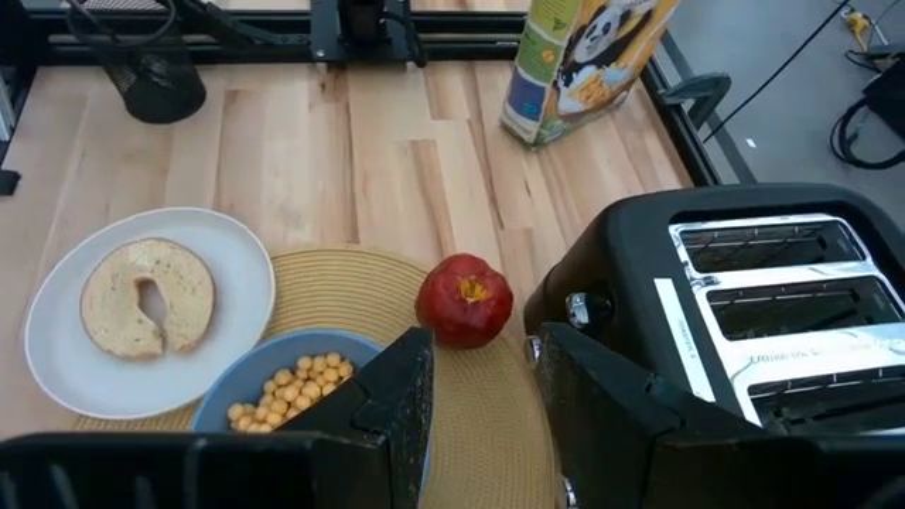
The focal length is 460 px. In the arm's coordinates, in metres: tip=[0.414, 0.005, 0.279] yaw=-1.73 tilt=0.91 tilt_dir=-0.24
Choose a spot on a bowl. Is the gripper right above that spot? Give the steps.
Bowl: pixel (236, 388)
Where the gripper would land: (424, 473)
Gap right in the picture ≈ -0.135 m
Gap up in the picture ≈ 0.045 m
Picture right, in the arm's axes = (cos(yaw), sin(yaw)) = (cos(-1.73), sin(-1.73)) = (-0.159, -0.987)
Picture up, in the arm's axes = (-sin(yaw), cos(yaw)) = (0.987, -0.159)
Move = gap right · picture right + gap up · picture up = -0.135 · (-0.159, -0.987) + 0.045 · (0.987, -0.159) = (0.066, 0.126) m
New position = tip + move = (0.414, 0.005) + (0.066, 0.126) = (0.480, 0.131) m
Length of the move = √(0.066² + 0.126²) = 0.142 m
Lined up (within 0.02 m)? 0.142 ≥ 0.02, so no
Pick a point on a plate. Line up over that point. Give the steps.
Plate: pixel (108, 388)
Where the gripper would land: (424, 473)
Gap right in the picture ≈ -0.246 m
Gap up in the picture ≈ 0.053 m
Picture right, in the arm's axes = (cos(yaw), sin(yaw)) = (cos(-1.73), sin(-1.73)) = (-0.159, -0.987)
Picture up, in the arm's axes = (-sin(yaw), cos(yaw)) = (0.987, -0.159)
Move = gap right · picture right + gap up · picture up = -0.246 · (-0.159, -0.987) + 0.053 · (0.987, -0.159) = (0.091, 0.234) m
New position = tip + move = (0.414, 0.005) + (0.091, 0.234) = (0.505, 0.239) m
Length of the move = √(0.091² + 0.234²) = 0.251 m
Lined up before the move (within 0.02 m)? 0.251 ≥ 0.02, so no
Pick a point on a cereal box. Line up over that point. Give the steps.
Cereal box: pixel (588, 37)
Where the gripper would land: (424, 473)
Gap right in the picture ≈ 0.136 m
Gap up in the picture ≈ 0.360 m
Picture right, in the arm's axes = (cos(yaw), sin(yaw)) = (cos(-1.73), sin(-1.73)) = (-0.159, -0.987)
Picture up, in the arm's axes = (-sin(yaw), cos(yaw)) = (0.987, -0.159)
Move = gap right · picture right + gap up · picture up = 0.136 · (-0.159, -0.987) + 0.360 · (0.987, -0.159) = (0.334, -0.191) m
New position = tip + move = (0.414, 0.005) + (0.334, -0.191) = (0.748, -0.186) m
Length of the move = √(0.334² + (-0.191)²) = 0.385 m
Lined up before the move (within 0.02 m)? 0.385 ≥ 0.02, so no
